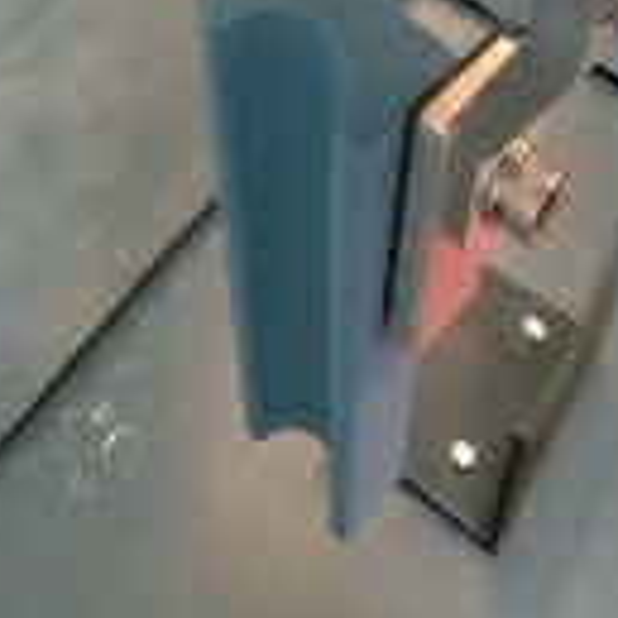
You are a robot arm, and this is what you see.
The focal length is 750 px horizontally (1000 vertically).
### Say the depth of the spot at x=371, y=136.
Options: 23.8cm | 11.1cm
11.1cm

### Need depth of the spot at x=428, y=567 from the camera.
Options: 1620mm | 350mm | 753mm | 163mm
350mm

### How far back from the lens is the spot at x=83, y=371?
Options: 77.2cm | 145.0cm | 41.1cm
41.1cm

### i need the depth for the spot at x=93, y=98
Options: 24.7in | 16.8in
16.8in

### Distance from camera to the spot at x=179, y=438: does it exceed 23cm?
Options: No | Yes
Yes

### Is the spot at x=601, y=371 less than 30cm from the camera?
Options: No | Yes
No

